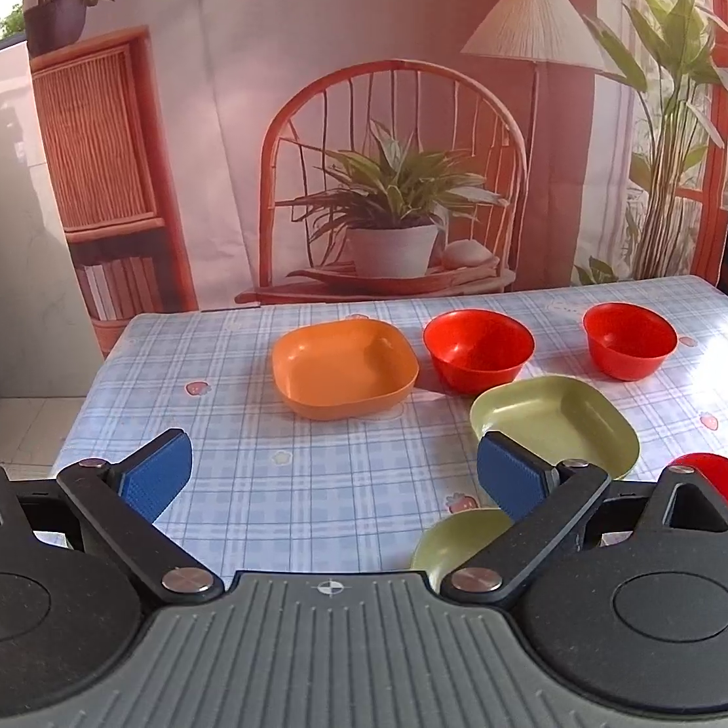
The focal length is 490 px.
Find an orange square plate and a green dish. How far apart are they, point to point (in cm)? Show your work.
Orange square plate: pixel (344, 368), depth: about 54.2 cm
Green dish: pixel (455, 540), depth: about 31.6 cm
Offset across the image: about 12.7 cm
Depth offset = 54.2 - 31.6 = 22.6 cm
Straight-line distance = sqrt(offset across the image^2 + depth offset^2) = sqrt(12.7^2 + 22.6^2) = 25.9 cm
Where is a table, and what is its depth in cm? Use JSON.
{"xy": [236, 466], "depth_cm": 42.7}
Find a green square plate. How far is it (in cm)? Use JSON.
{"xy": [553, 418], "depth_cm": 44.1}
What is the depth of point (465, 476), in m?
0.398
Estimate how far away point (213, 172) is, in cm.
67.7
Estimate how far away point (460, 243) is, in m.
0.761
